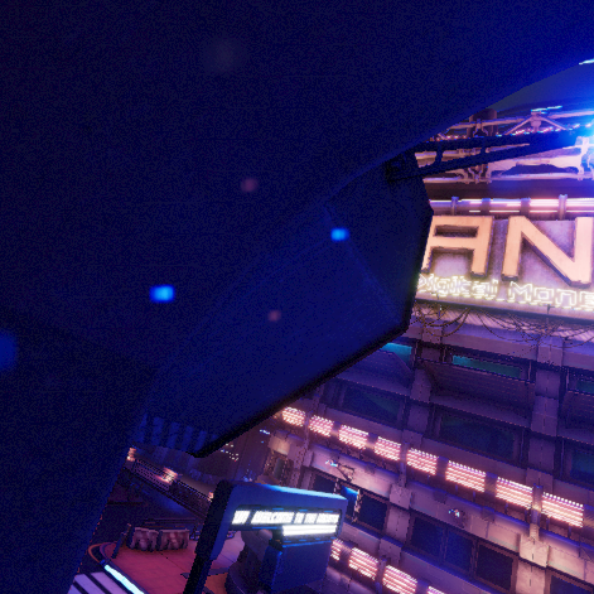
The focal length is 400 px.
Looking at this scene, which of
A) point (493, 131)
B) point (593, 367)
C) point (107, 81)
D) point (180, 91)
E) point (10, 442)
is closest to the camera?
point (107, 81)

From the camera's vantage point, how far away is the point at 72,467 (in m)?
2.63

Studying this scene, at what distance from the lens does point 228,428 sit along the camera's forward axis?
808 cm

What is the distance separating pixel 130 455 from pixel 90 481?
48240mm

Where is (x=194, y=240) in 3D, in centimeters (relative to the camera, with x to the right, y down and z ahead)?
(-72, -40, 272)

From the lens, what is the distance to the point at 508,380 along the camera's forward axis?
52.9ft

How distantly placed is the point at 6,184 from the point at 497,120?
23.9 meters

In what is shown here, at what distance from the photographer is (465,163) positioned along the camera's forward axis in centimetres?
575

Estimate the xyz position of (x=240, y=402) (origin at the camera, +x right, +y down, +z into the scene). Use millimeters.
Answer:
(-1064, 1873, 7462)

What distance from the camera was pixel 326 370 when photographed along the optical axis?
786 cm

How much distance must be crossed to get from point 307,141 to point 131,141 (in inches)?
46.6

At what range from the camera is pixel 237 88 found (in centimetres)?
221

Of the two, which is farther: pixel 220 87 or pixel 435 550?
pixel 435 550

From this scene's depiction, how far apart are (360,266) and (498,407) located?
1673 centimetres

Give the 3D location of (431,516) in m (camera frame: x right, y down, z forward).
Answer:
(5.68, 9.30, 18.96)

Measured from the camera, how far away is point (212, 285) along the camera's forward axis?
120 inches

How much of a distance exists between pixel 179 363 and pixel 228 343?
753 millimetres

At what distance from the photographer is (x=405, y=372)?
2055 centimetres

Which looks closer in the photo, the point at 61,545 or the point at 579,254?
the point at 61,545

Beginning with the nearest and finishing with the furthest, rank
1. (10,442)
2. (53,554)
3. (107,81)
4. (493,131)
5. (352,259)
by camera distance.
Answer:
(107,81) < (10,442) < (53,554) < (352,259) < (493,131)

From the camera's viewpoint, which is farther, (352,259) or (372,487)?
(372,487)

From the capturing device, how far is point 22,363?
2.24 metres

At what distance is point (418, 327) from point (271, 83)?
70.1 feet
